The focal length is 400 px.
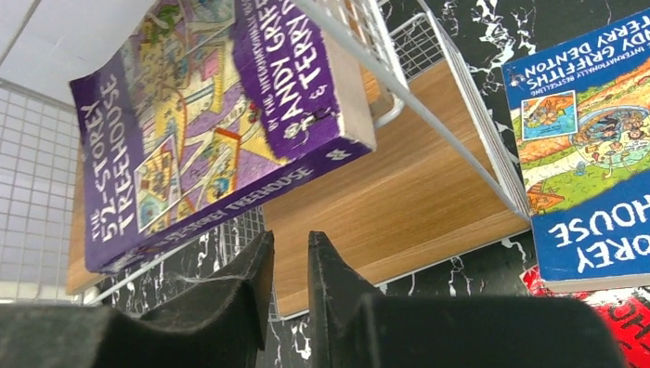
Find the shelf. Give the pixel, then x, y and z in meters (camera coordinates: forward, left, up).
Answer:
(407, 198), at (0.408, -0.082, -0.015)

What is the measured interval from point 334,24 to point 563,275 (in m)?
0.247

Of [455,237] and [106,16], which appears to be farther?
[106,16]

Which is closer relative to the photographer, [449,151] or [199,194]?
[199,194]

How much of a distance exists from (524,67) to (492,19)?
8.6 centimetres

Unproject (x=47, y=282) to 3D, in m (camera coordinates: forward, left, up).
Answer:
(0.739, 0.531, -0.189)

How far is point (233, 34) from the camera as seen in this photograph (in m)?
0.186

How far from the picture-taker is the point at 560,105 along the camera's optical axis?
0.324 meters

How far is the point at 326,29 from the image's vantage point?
11.4cm

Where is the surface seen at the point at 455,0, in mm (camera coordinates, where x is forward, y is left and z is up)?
(445, -142, 199)

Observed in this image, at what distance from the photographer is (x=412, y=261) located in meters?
0.389

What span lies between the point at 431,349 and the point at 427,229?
36.8 cm

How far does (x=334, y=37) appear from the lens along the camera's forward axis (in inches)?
4.63

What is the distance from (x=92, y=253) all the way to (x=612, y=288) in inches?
13.32

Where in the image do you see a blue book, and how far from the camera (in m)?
(621,151), 0.285 m

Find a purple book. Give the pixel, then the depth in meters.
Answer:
[222,104], 0.180 meters

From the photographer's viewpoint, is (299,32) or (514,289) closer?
(299,32)

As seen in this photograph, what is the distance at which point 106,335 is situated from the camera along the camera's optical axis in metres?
0.033

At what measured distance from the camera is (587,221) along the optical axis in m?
0.280

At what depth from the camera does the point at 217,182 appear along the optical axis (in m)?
0.170
